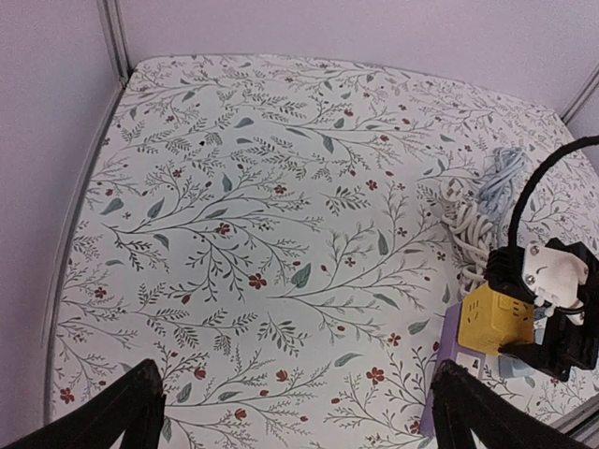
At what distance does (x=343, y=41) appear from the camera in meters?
0.560

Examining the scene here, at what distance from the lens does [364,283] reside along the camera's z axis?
35.5 cm

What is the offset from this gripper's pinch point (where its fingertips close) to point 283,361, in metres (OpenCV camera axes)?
(-0.014, 0.090, 0.206)

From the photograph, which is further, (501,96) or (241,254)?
(501,96)

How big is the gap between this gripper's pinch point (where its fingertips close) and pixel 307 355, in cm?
22.9

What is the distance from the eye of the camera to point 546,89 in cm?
64.5

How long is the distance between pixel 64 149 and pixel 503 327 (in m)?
0.591

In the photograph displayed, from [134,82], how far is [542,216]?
2.548 ft

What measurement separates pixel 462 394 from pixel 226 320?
0.274m

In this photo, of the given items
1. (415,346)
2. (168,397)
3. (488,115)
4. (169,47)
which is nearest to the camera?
(168,397)

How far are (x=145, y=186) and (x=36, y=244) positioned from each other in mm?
171

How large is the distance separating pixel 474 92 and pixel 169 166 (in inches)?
26.50

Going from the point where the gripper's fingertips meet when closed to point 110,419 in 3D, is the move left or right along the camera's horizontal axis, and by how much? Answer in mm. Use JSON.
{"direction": "left", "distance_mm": 48}

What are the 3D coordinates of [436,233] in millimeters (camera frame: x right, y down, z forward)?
(190, 19, 406)

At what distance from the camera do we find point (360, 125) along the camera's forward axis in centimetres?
49.6

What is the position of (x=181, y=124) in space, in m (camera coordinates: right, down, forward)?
(-0.175, -0.143, 0.447)

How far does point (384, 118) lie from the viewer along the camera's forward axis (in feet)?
1.692

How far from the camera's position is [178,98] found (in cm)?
47.8

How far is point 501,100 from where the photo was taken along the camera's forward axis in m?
0.644

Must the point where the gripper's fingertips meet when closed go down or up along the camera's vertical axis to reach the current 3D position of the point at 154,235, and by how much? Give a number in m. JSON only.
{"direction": "up", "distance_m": 0.034}

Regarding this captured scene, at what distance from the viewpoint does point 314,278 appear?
351 millimetres

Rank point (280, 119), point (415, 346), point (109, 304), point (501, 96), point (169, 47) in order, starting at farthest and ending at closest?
point (501, 96) → point (169, 47) → point (280, 119) → point (415, 346) → point (109, 304)

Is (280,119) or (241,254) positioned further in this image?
(280,119)

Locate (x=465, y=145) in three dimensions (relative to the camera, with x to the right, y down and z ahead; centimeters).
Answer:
(30.8, -13.5, 51.6)

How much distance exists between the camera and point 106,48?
0.462 meters

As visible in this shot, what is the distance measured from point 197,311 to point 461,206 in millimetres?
351
